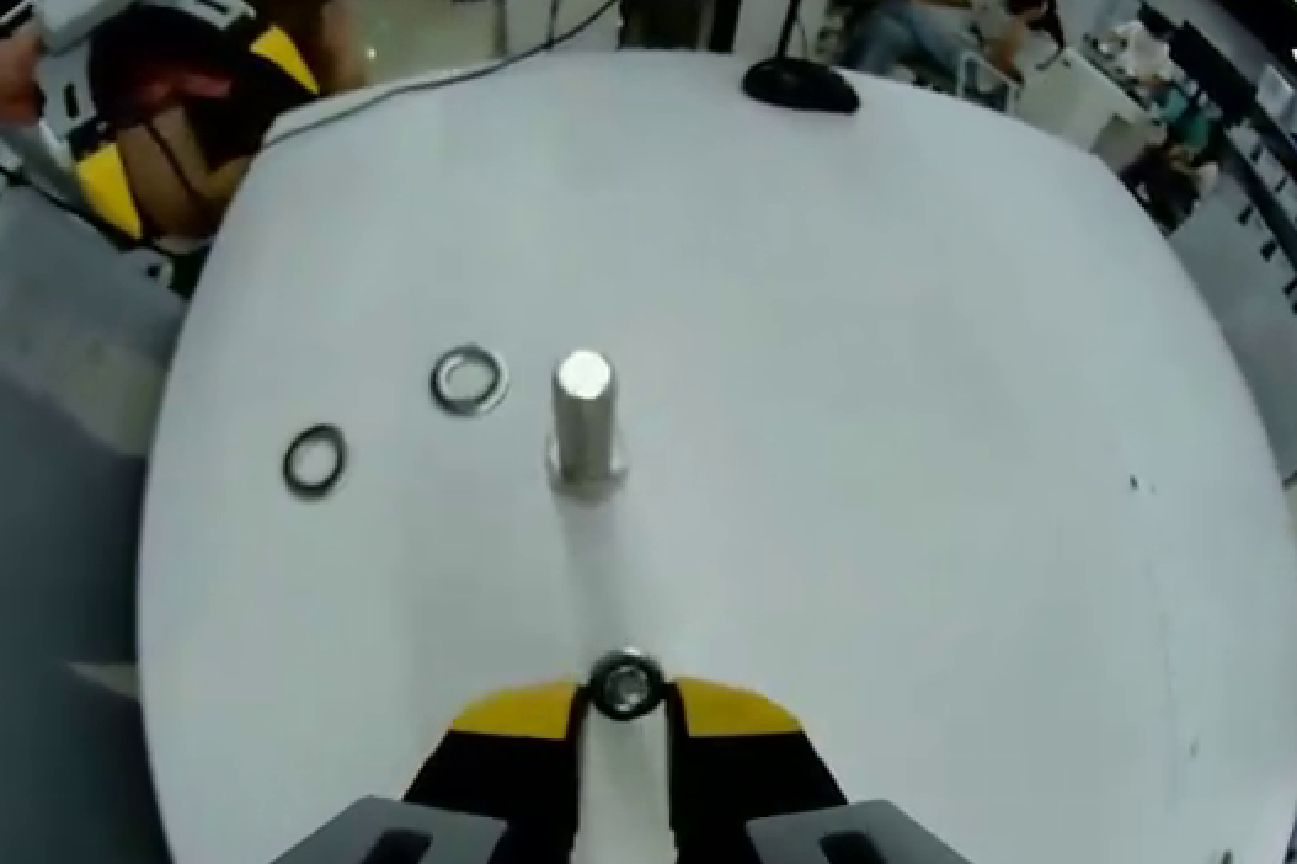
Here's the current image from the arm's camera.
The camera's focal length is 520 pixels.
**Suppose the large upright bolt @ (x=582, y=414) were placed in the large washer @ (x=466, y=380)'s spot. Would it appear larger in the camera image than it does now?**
no

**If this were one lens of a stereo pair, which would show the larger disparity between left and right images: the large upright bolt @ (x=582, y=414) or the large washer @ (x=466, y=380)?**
the large upright bolt

